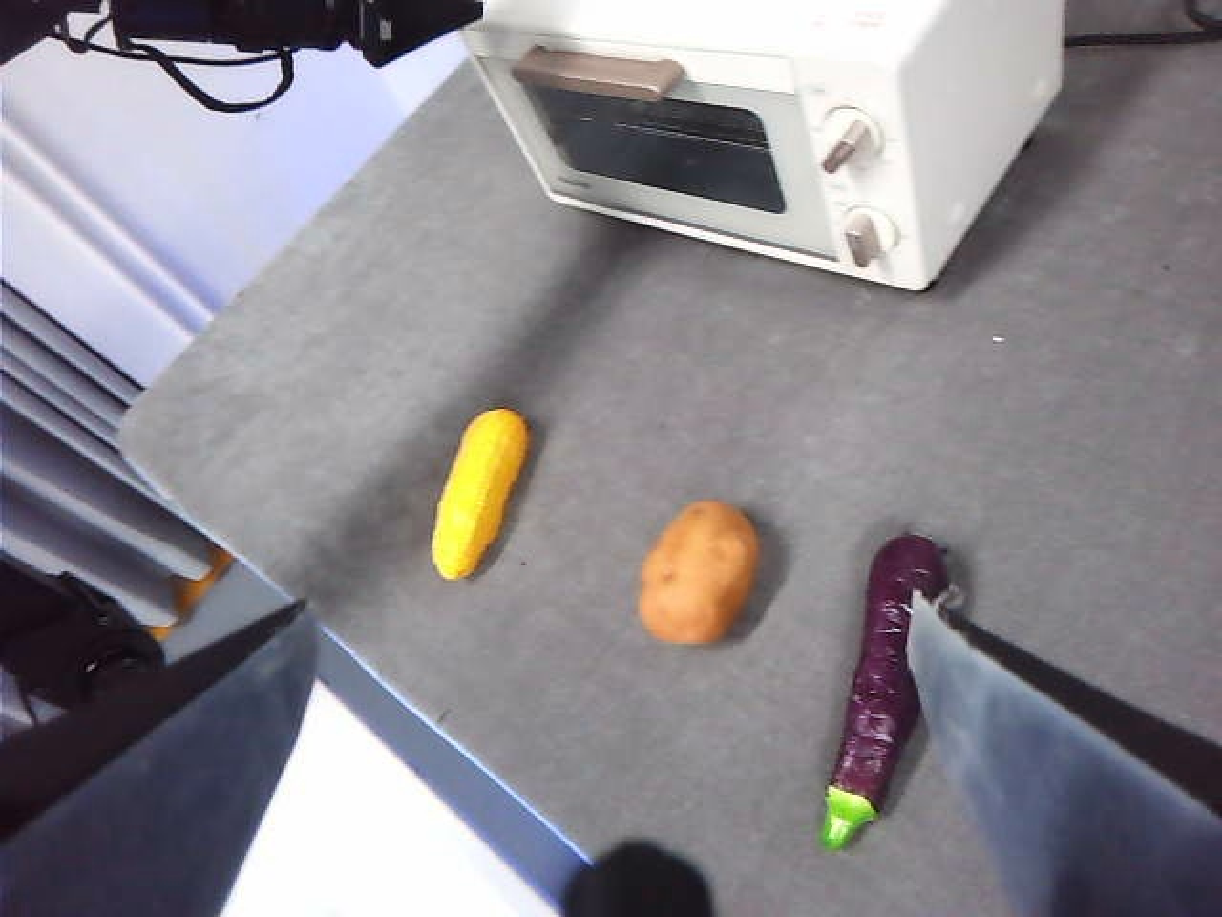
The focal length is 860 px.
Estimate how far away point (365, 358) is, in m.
0.787
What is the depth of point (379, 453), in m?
0.715
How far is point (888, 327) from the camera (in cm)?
59.9
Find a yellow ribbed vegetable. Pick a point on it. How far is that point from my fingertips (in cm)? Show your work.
Where the fingertips would meet: pixel (625, 622), depth: about 13.4 cm
Yellow ribbed vegetable: pixel (489, 457), depth: about 62.1 cm
Forward = object depth - fingertip depth = 62.1 - 13.4 = 48.7 cm
Right of the fingertips: about -9.9 cm
Down from the fingertips: about -2.5 cm
Straight-line distance = sqrt(forward^2 + right^2 + down^2) = sqrt(48.7^2 + (-9.9)^2 + (-2.5)^2) = 49.8 cm
